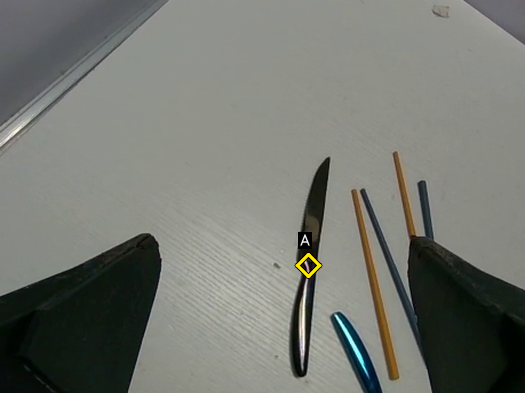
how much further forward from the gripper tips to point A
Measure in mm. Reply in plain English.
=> Close to 136 millimetres.
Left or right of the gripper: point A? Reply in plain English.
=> Right, that's it.
